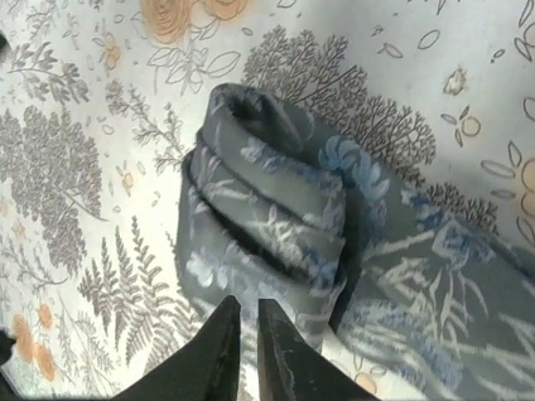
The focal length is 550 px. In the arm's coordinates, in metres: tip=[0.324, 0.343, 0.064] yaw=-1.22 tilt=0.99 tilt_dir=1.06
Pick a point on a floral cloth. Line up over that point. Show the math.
Floral cloth: at (308, 232)
Where the gripper would land: (321, 287)
Offset right in the image ≈ 0.000 m
Offset up in the image ≈ 0.018 m
Image right, in the arm's axes = (cos(yaw), sin(yaw)) = (cos(-1.22), sin(-1.22)) = (0.344, -0.939)
Image up, in the arm's axes = (-sin(yaw), cos(yaw)) = (0.939, 0.344)
Move = offset right · image right + offset up · image up = 0.000 · (0.344, -0.939) + 0.018 · (0.939, 0.344) = (0.017, 0.006) m
Goal = tip + move = (0.324, 0.343) + (0.017, 0.006) = (0.341, 0.349) m
Length of the move = √(0.017² + 0.006²) = 0.018 m
Lined up to begin with (within 0.02 m)? 0.018 < 0.02, so yes
